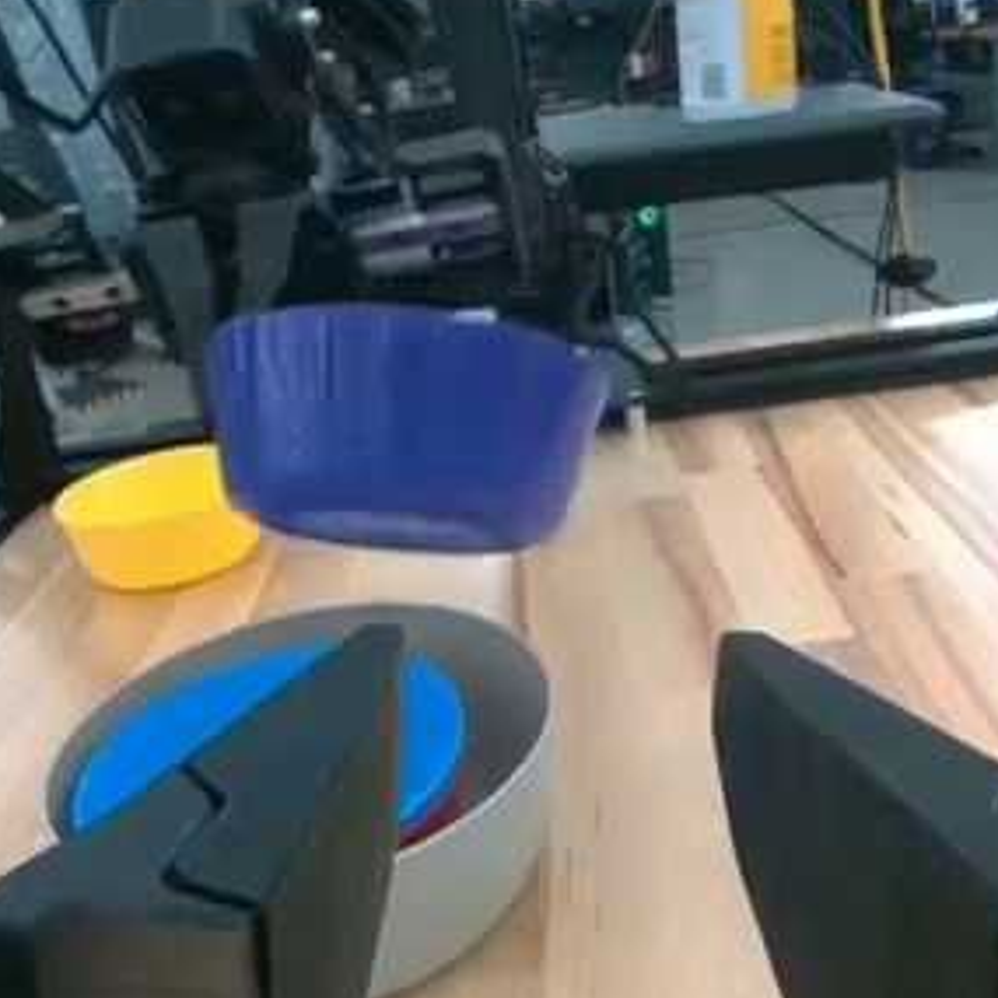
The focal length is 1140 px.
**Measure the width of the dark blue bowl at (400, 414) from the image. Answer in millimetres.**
56 mm.

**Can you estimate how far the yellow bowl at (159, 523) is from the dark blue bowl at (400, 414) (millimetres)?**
371 mm.

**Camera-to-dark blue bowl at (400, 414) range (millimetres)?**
259 mm.

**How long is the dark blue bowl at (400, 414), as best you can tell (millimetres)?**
91 mm.

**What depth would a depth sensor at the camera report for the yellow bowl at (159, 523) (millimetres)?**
597 mm.

